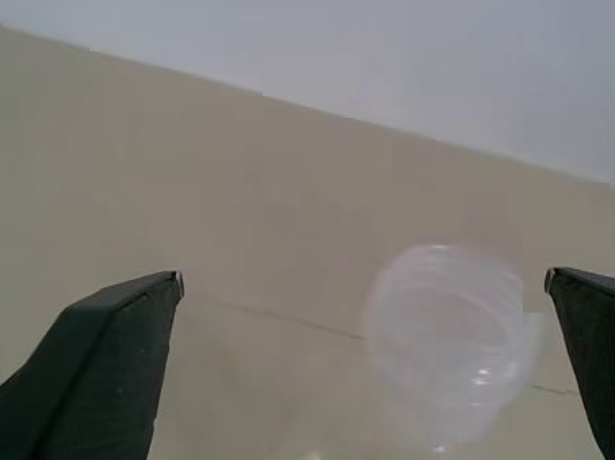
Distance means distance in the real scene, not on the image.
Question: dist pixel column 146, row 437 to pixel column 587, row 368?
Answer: 7.3 centimeters.

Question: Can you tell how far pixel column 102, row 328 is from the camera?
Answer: 7.1 centimeters.

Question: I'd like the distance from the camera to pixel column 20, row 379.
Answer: 6.3 centimeters.

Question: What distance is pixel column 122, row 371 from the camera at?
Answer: 7.6 centimeters.

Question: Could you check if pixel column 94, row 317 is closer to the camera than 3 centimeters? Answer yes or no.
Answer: No.

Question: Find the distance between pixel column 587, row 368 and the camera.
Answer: 8.5 centimeters.

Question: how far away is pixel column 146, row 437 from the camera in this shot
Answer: 8.5 centimeters.

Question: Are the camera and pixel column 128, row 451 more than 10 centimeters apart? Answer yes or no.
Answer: No.

